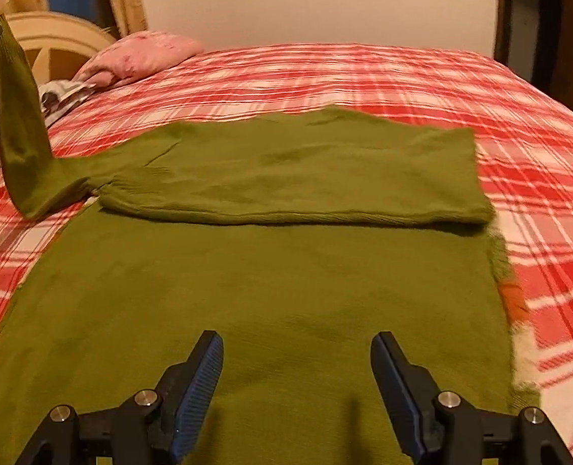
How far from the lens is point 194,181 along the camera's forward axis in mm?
304

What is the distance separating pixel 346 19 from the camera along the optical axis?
1.689 metres

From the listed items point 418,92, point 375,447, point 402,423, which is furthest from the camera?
point 418,92

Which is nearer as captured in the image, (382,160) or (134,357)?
(134,357)

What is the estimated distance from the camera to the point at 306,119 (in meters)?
0.415

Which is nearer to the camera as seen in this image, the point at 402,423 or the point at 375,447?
the point at 402,423

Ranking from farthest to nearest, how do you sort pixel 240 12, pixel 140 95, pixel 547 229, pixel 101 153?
pixel 240 12 → pixel 140 95 → pixel 101 153 → pixel 547 229

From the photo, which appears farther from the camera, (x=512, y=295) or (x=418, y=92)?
(x=418, y=92)

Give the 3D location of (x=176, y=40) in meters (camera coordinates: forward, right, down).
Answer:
(1.220, -0.531, -0.932)

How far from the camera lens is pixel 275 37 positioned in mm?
1766

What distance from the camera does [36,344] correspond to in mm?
169

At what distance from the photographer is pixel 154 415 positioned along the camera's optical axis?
0.218 feet

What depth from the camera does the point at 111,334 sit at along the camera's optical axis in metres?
0.174

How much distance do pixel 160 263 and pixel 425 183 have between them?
0.735ft

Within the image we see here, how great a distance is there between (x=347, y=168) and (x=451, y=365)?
0.199 metres

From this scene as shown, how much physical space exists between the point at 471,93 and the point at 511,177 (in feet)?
1.218

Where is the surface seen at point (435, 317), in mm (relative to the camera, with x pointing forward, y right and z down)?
(159, 86, 48)

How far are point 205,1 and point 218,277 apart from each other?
6.710 feet

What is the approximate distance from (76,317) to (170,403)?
0.170m

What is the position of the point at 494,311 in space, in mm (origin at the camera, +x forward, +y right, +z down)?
(155, 127, 46)

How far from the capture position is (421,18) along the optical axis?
1.621 metres

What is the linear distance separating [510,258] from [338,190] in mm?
153

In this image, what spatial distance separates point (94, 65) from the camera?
37.24 inches
